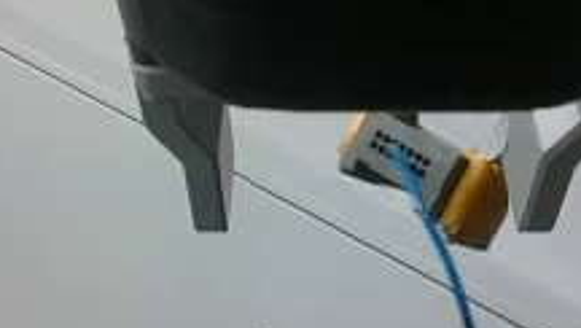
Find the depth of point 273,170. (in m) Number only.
1.31

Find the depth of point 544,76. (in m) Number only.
0.09

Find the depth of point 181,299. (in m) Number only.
1.26

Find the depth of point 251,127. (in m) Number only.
1.45

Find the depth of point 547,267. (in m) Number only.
1.34

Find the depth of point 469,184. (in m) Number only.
0.27

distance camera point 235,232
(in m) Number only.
1.22

